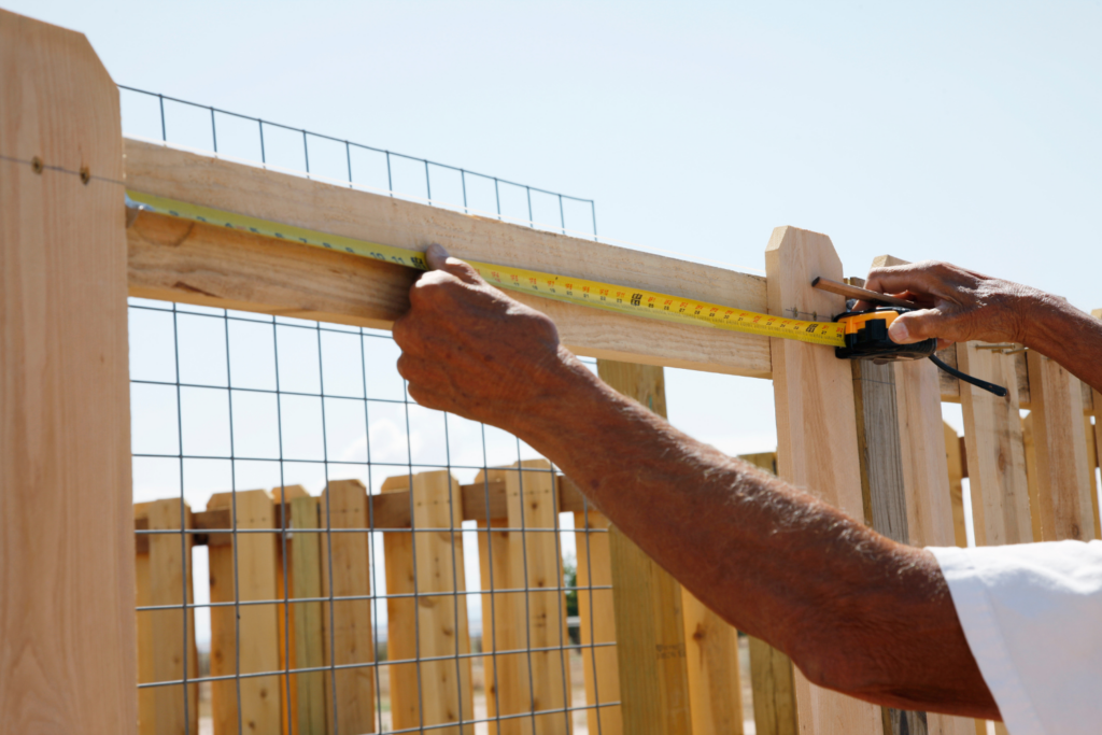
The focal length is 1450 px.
The camera sees the yellow tape measure at a depth of 5.4 feet.
